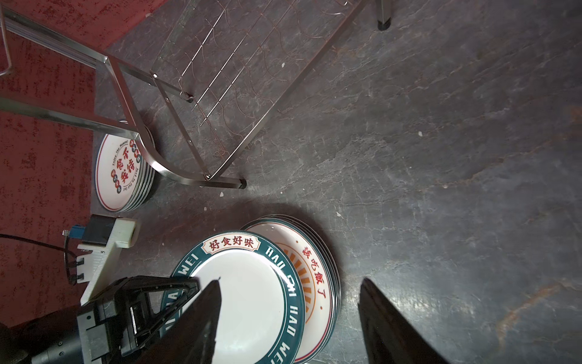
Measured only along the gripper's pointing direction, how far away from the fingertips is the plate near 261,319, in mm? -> about 95 mm
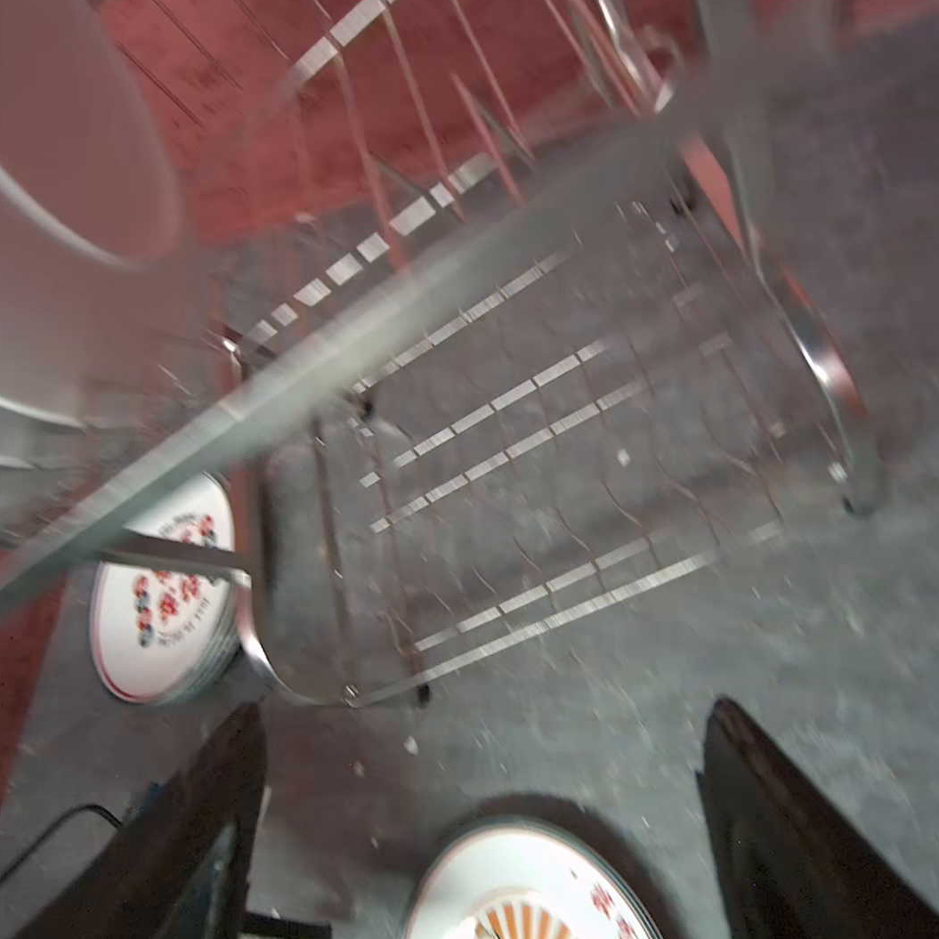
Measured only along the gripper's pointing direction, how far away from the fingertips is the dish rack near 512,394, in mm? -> about 367 mm
